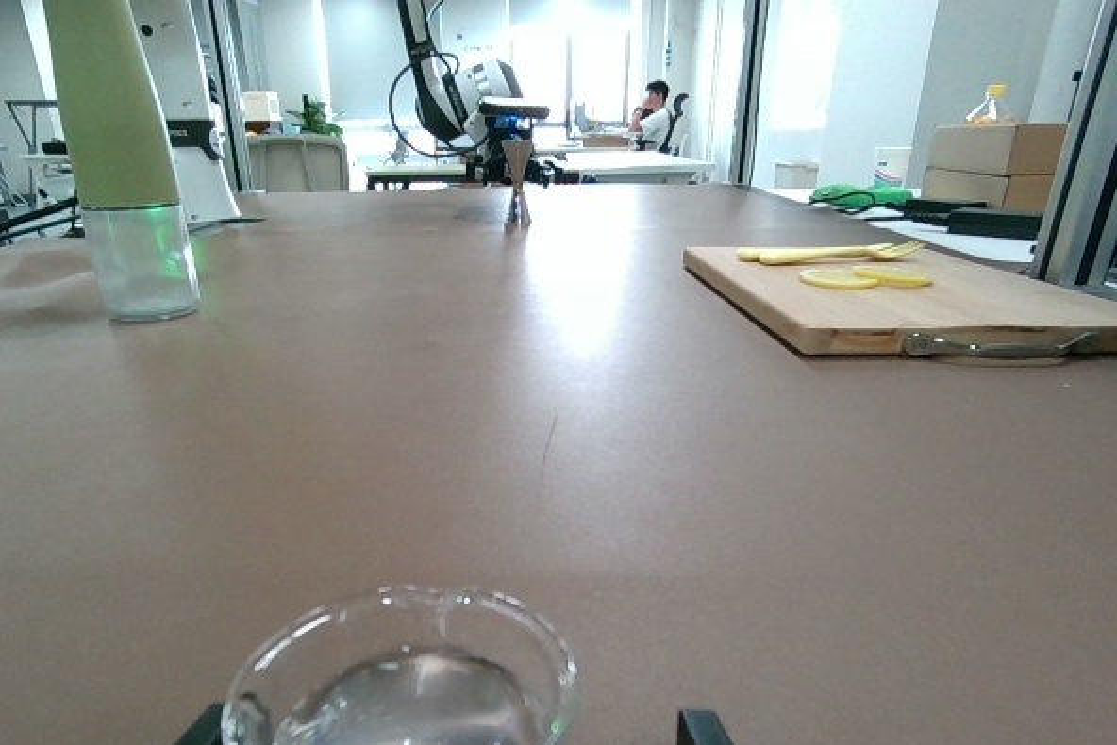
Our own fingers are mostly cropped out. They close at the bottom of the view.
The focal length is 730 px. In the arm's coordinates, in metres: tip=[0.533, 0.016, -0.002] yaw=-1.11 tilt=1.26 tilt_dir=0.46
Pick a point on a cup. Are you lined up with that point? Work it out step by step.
Cup: pixel (393, 730)
Spot straight below the gripper: (470, 723)
Offset right in the picture ≈ -0.017 m
Offset up in the picture ≈ -0.003 m
Picture right, in the arm's axes = (cos(yaw), sin(yaw)) = (cos(-1.11), sin(-1.11)) = (0.445, -0.896)
Picture up, in the arm's axes = (-sin(yaw), cos(yaw)) = (0.896, 0.445)
Move = offset right × picture right + offset up × picture up = -0.017 × (0.445, -0.896) + (-0.003) × (0.896, 0.445) = (-0.010, 0.014) m
Goal = tip + move = (0.533, 0.016) + (-0.010, 0.014) = (0.523, 0.030) m
Distance to move = √((-0.010)² + 0.014²) = 0.017 m
Lined up (within 0.02 m)? 0.017 < 0.02, so yes
